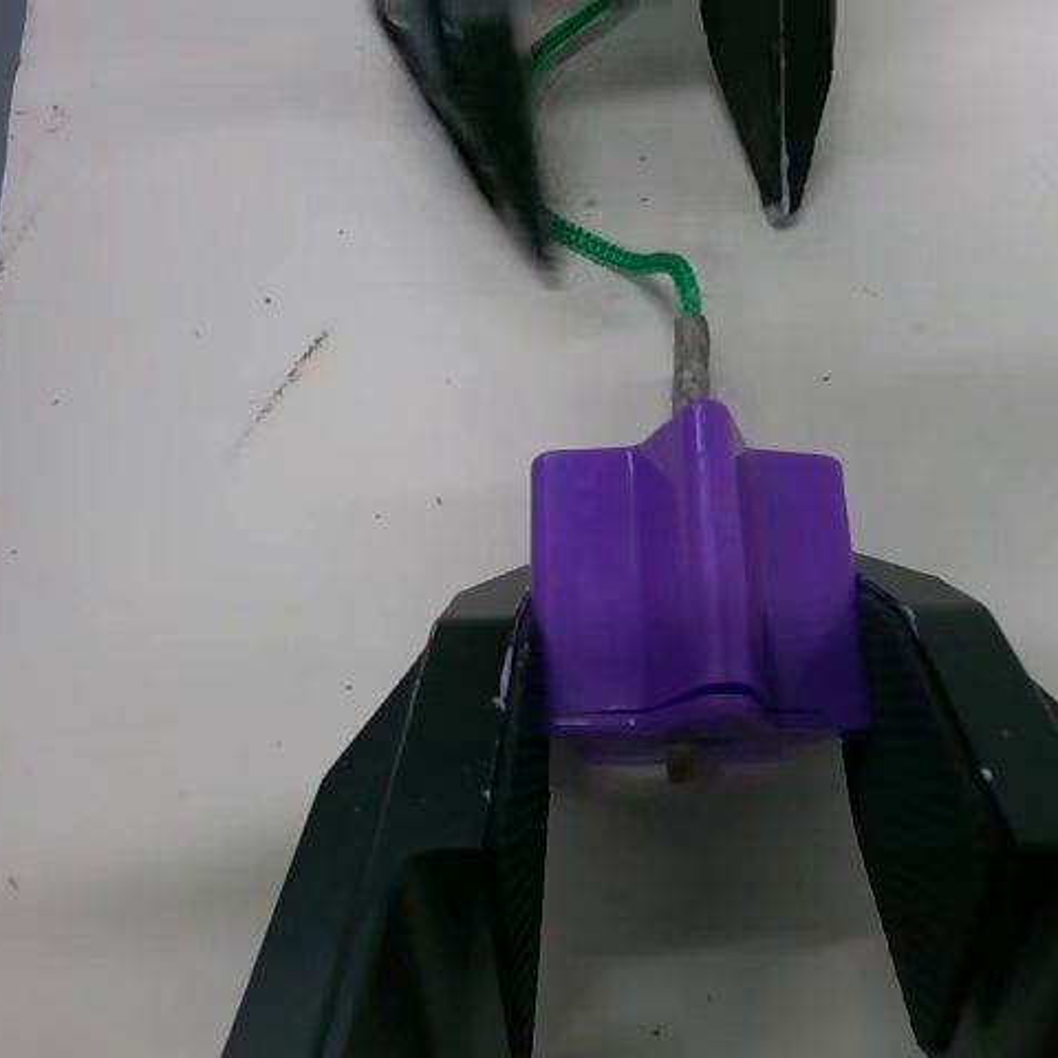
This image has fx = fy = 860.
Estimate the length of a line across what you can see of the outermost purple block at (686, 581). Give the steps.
True size ≈ 3.1 cm
Edge pixels: (534, 593), (853, 569)
Size in pixels = √((853 − 534)² + (593 − 569)²) = 320 px
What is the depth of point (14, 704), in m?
0.10
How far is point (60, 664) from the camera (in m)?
0.10
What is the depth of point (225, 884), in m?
0.09
